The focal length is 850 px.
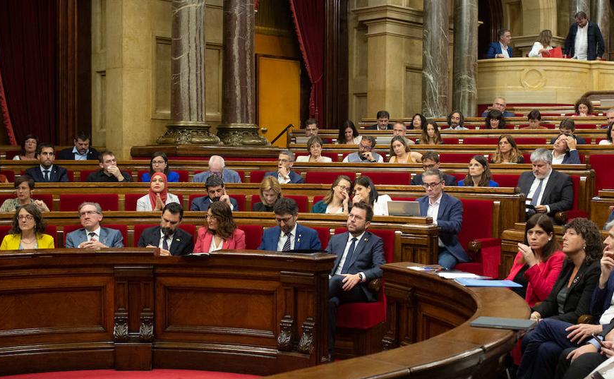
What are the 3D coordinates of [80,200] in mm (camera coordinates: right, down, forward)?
(-1776, 88, 6817)

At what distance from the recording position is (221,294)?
185 inches

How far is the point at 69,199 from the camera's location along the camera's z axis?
6.81 metres

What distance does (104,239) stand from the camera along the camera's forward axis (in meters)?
5.35

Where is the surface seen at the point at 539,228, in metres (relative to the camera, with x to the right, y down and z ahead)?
(1.16, 0.19, 4.21)

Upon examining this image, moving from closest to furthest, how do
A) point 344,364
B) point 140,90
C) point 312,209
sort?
1. point 344,364
2. point 312,209
3. point 140,90

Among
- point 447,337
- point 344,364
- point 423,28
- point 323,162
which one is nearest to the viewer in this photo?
point 344,364

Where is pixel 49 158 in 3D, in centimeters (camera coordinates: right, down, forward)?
(-232, -28, 783)

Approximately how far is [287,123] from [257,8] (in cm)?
188

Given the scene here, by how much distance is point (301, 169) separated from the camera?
810 cm

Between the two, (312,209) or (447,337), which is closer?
(447,337)

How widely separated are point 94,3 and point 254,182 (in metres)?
3.31

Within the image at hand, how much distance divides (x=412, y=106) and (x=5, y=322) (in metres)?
9.53

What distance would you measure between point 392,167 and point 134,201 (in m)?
2.24

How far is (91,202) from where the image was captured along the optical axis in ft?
17.8

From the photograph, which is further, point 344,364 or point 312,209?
point 312,209

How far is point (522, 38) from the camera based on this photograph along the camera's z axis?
16051 millimetres

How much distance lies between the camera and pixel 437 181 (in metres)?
5.77

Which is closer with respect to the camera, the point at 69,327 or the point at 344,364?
the point at 344,364

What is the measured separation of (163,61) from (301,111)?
3.96 meters

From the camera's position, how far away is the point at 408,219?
16.7 feet

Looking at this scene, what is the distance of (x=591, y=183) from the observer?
6.63 meters

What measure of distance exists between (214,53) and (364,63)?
11.4 ft
